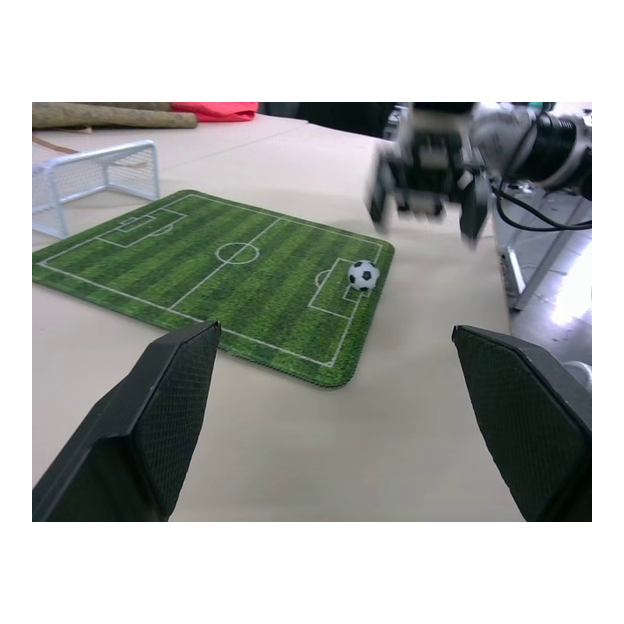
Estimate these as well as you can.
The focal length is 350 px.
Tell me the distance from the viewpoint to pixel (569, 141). I'd estimate 30.3 cm.
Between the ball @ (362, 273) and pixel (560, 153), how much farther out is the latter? 6.3 cm behind.
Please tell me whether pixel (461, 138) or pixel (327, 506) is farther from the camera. pixel (461, 138)
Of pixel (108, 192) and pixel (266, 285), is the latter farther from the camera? no
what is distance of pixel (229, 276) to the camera Maybe 24.3 cm.
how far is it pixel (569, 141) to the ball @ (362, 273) Somewhere around 23.9 cm.
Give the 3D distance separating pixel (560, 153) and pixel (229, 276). My estimate is 31.4 cm.
